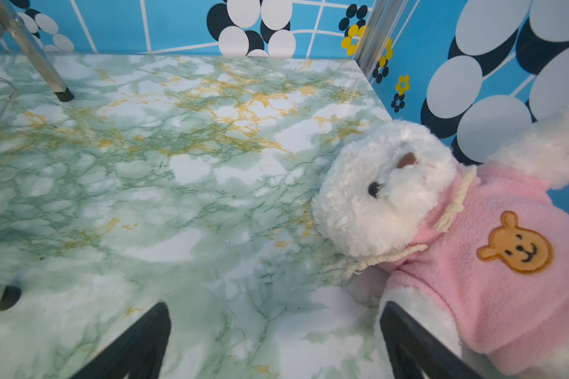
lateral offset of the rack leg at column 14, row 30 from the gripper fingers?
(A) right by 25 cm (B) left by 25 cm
B
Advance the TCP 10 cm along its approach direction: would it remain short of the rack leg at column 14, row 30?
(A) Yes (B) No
A
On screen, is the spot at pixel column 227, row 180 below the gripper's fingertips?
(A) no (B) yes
A
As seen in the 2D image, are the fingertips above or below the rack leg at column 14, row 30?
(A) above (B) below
B
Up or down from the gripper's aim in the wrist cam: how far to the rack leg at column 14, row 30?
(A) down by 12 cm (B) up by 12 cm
B
